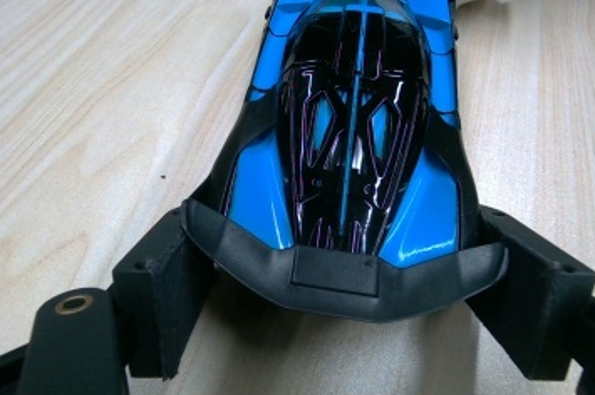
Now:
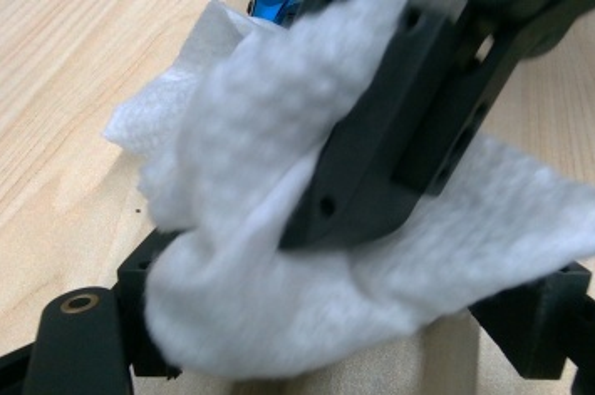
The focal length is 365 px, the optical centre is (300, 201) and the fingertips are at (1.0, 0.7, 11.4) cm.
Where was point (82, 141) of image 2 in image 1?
[109, 109]
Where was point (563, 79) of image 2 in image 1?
[579, 75]
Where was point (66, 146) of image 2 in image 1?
[93, 113]
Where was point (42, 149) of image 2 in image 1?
[69, 115]
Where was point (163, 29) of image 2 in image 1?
[190, 7]
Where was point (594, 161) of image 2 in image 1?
out of view
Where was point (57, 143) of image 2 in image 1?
[85, 109]
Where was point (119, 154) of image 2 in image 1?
[145, 123]
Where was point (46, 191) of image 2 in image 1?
[73, 154]
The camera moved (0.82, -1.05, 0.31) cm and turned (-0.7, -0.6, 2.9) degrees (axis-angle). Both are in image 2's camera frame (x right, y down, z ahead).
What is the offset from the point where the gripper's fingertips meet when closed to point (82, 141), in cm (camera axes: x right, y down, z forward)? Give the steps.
Match in image 1: (109, 109)
Lens distortion: small
Without the rotation = (109, 109) rotated by (0.7, 0.6, -2.9) degrees = (109, 114)
Shift in x = 109 - 82 = 27 px
Pixels from centre = 109 - 300 = -191 px
Depth = (focal length * move right - pixels from centre * move ahead) / shift = (365 * 0.82 - (-191) * 0.31) / 27 = (299.3 - (-59.21)) / 27 = 358.51 / 27 = 13.3 cm
Right of the camera = (x - centre x) * depth / focal length = (82 - 300) * 13.3 / 365 = -7.9 cm
Down from the camera = (y - centre y) * depth / focal length = (141 - 201) * 13.3 / 365 = -2.2 cm
From the fingertips = (right, down, depth) - fingertips = (-7.9, -2.2, 13.3) - (1.0, 0.7, 11.4) = (-8.9, -2.9, 1.9) cm
Would the fingertips close on that exact spot? no
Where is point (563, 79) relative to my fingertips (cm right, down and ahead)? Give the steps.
Match in image 1: (579, 75)
Lens distortion: small
Without the rotation = (579, 75) rotated by (0.7, 0.6, -2.9) degrees = (579, 55)
Shift in y = 55 - 79 = -24 px
Pixels from centre = 55 - 201 = -146 px
Depth = (focal length * move down - pixels from centre * move ahead) / shift = (365 * (-1.05) - (-146) * 0.31) / (-24) = (-383.25 - (-45.26)) / (-24) = -337.99 / (-24) = 14.1 cm
Right of the camera ~ 10.3 cm
Down from the camera ~ -4.8 cm
From the fingertips = (right, down, depth) - fingertips = (10.3, -4.8, 14.1) - (1.0, 0.7, 11.4) = (9.3, -5.5, 2.7) cm
Would the fingertips close on that exact spot? no
